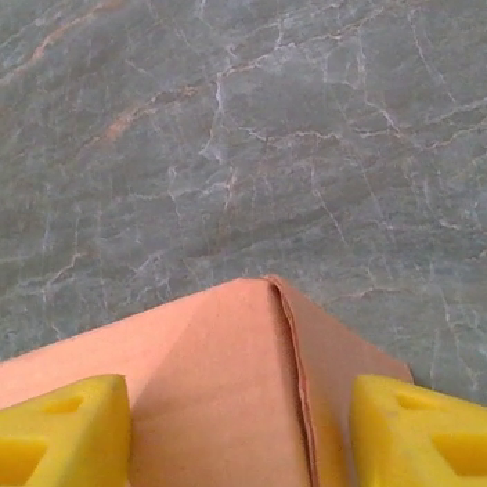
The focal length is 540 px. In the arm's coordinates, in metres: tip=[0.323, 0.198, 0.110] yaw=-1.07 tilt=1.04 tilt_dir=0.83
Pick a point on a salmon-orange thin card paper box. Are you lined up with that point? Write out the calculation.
Salmon-orange thin card paper box: at (240, 371)
Where the gripper would land if it went straight down: (240, 400)
Offset right in the image ≈ 0.005 m
Offset up in the image ≈ 0.003 m
Image right, in the arm's axes = (cos(yaw), sin(yaw)) = (cos(-1.07), sin(-1.07)) = (0.480, -0.877)
Image up, in the arm's axes = (-sin(yaw), cos(yaw)) = (0.877, 0.480)
Move = offset right * image right + offset up * image up = 0.005 * (0.480, -0.877) + 0.003 * (0.877, 0.480) = (0.005, -0.003) m
Target = tip + move = (0.323, 0.198) + (0.005, -0.003) = (0.328, 0.195) m
Length of the move = sqrt(0.005^2 + (-0.003)^2) = 0.006 m
Lined up (within 0.02 m)? 0.006 < 0.02, so yes
